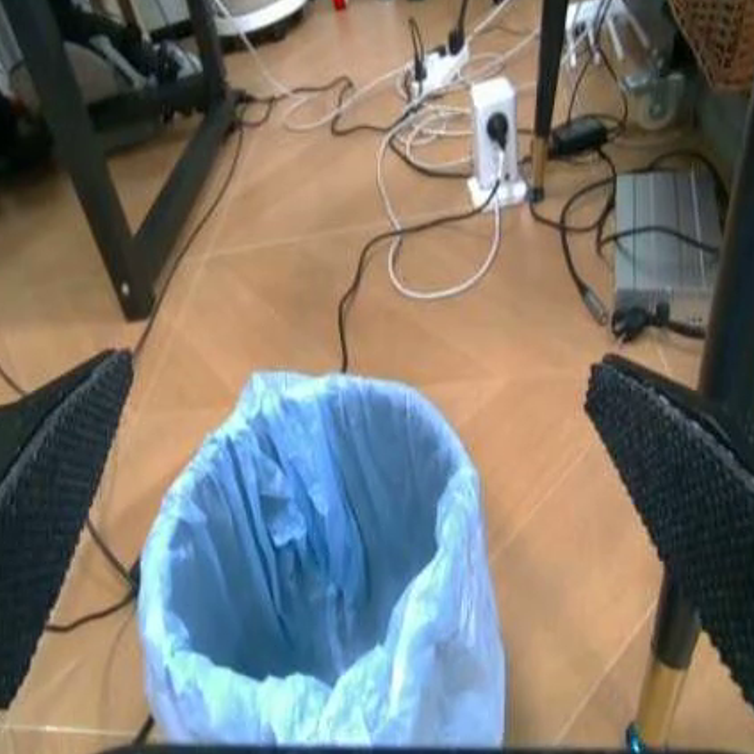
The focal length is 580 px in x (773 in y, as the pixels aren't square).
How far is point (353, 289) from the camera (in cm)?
101.3
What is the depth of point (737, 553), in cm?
7.9
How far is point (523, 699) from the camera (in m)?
0.534
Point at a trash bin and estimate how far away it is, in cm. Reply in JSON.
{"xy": [319, 601], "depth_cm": 56.6}
